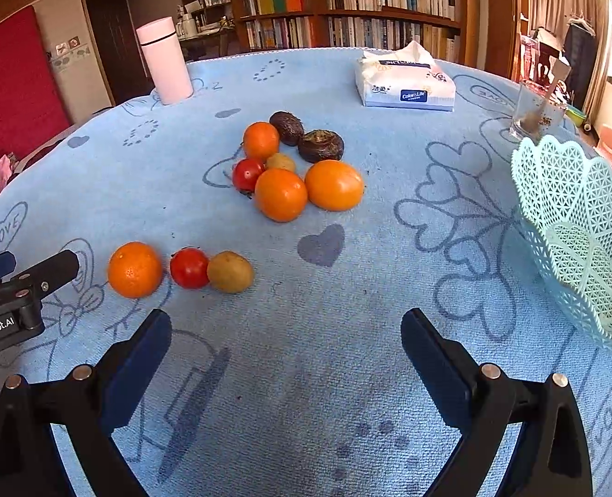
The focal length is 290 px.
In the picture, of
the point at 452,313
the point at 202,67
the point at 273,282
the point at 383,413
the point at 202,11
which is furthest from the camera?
the point at 202,11

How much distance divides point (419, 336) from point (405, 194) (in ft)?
0.485

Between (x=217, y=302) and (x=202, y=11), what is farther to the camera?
(x=202, y=11)

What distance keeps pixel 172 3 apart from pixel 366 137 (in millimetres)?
3618

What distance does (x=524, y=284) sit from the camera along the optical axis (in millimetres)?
153

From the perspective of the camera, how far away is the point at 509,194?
0.208 m

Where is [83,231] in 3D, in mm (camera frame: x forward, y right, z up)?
(216, -217, 14)

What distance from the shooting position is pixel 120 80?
2.758 m

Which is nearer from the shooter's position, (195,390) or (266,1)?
(195,390)

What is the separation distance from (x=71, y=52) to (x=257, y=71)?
3.505m

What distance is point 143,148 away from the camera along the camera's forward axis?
294 millimetres

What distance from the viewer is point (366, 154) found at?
0.254 metres

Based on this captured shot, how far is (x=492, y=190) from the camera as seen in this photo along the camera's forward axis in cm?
21.1

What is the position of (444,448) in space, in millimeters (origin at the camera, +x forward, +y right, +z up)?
(103, 71, -100)

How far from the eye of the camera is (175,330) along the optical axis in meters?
0.157

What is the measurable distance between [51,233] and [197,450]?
0.262 metres

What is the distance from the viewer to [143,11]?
256.2cm

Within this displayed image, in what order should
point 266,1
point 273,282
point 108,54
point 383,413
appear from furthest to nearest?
1. point 108,54
2. point 266,1
3. point 273,282
4. point 383,413

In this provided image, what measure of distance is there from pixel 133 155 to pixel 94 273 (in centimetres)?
17.4

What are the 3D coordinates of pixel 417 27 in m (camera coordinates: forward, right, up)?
(0.911, 0.525, 0.970)

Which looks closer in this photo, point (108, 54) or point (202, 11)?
point (202, 11)

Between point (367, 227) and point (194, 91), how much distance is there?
1.446ft

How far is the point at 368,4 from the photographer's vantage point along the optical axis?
974mm
